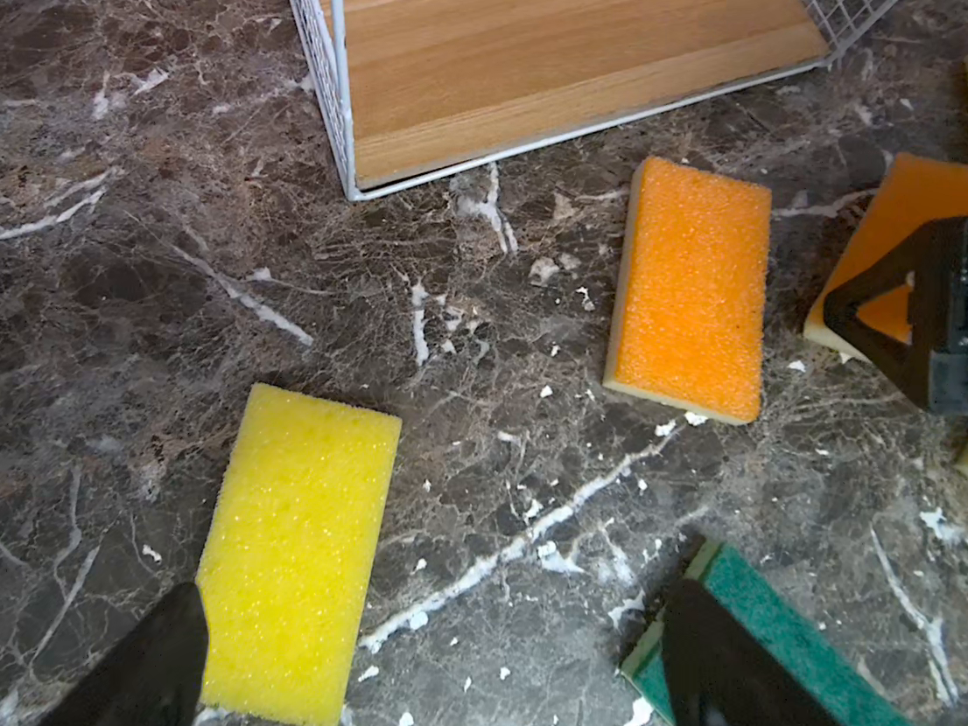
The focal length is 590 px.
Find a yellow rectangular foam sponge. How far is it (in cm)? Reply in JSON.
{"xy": [298, 518], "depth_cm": 24.7}
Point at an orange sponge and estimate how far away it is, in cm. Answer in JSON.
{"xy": [928, 190], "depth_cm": 28.5}
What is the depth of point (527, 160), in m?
0.330
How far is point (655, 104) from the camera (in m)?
0.335
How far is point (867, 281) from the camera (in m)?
0.257
